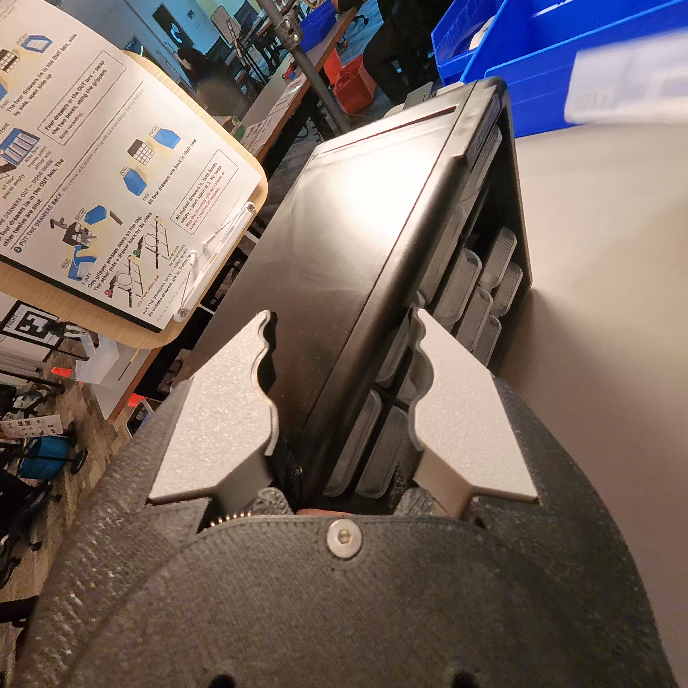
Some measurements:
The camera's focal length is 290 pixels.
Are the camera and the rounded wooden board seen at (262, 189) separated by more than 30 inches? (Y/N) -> N.
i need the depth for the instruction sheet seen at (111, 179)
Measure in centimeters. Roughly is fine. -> 36 centimeters.
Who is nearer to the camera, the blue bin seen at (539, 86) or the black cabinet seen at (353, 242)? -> The black cabinet.
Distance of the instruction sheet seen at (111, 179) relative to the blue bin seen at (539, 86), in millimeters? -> 541 millimeters.
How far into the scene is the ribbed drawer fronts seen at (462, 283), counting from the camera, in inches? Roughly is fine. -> 8 inches.
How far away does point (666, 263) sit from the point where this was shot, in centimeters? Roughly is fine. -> 26 centimeters.
